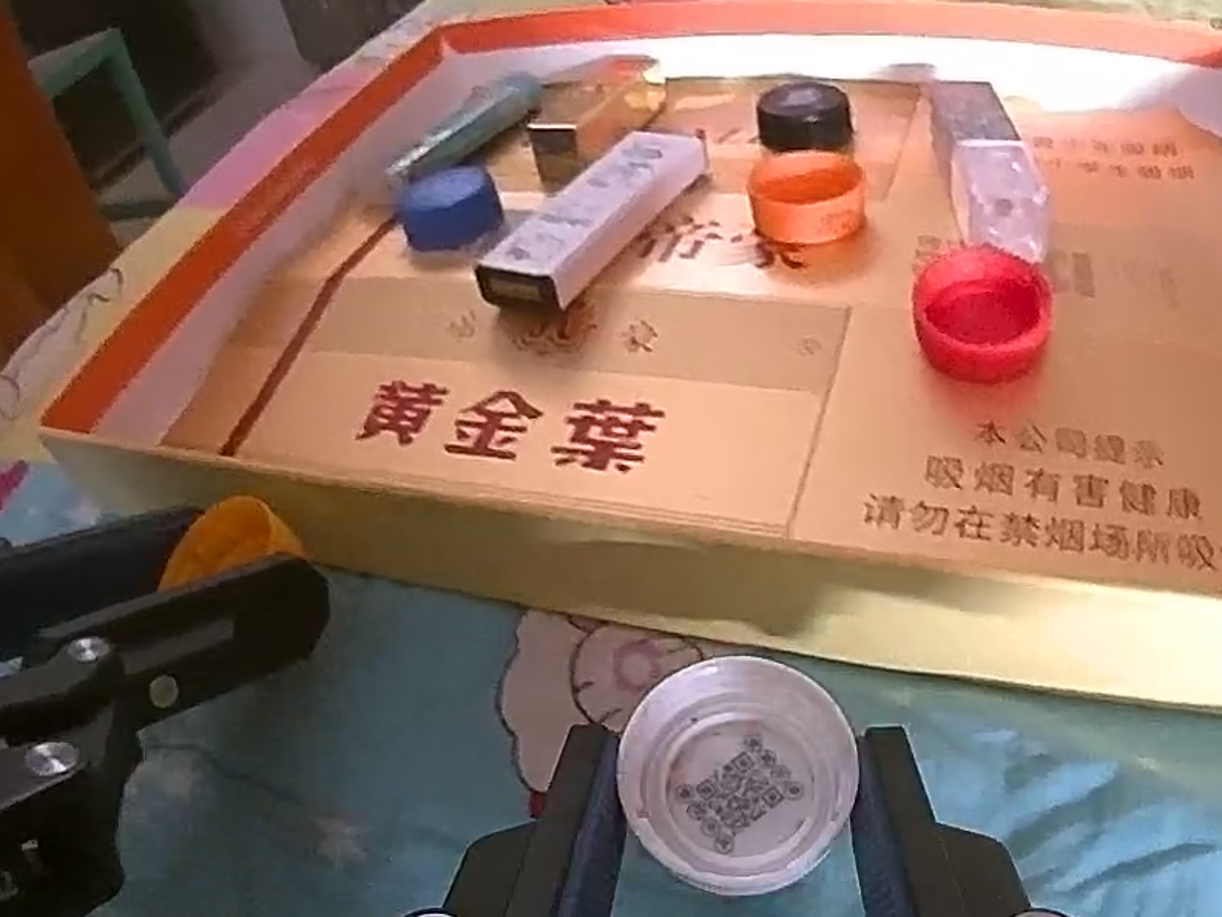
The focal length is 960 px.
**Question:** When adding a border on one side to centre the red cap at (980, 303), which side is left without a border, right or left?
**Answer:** left

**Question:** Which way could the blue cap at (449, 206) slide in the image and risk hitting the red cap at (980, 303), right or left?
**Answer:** right

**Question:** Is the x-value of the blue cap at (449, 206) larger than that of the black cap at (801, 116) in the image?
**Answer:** no

